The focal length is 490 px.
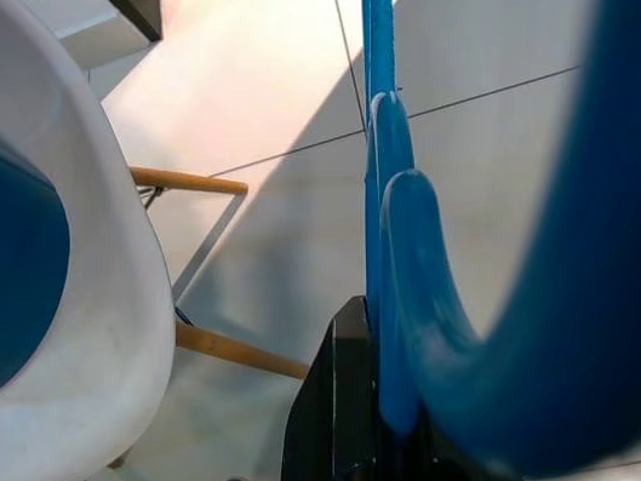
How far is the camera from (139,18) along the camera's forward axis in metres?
0.92

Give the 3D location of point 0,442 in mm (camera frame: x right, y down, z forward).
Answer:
(-251, 159, 390)

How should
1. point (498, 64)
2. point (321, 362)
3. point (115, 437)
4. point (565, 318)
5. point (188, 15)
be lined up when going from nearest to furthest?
1. point (565, 318)
2. point (321, 362)
3. point (115, 437)
4. point (498, 64)
5. point (188, 15)

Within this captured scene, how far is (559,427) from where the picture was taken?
5.4 centimetres

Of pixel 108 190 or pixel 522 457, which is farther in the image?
pixel 108 190

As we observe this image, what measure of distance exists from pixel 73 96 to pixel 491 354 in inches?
17.28

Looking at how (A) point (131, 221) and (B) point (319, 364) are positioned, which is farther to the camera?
(A) point (131, 221)

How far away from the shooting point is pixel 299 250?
0.79 meters

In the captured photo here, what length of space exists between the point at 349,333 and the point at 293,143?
0.79m

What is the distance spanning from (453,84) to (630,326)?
0.81 m

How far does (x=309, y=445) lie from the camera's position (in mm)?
65

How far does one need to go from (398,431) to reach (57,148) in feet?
1.43

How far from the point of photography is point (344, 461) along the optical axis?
63mm

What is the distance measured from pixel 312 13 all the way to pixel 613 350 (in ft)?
3.19

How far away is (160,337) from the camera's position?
1.214 ft

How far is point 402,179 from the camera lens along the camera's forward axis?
0.07 metres

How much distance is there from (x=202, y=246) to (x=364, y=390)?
2.575ft

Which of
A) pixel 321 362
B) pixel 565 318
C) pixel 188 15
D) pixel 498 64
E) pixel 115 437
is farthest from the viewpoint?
pixel 188 15

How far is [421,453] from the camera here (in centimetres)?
6.7

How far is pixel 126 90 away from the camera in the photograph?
0.96 metres

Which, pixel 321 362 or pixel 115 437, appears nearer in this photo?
pixel 321 362

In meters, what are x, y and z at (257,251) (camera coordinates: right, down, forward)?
(-0.102, 0.018, 0.803)

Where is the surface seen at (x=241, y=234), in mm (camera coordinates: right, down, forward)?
(-130, -10, 817)
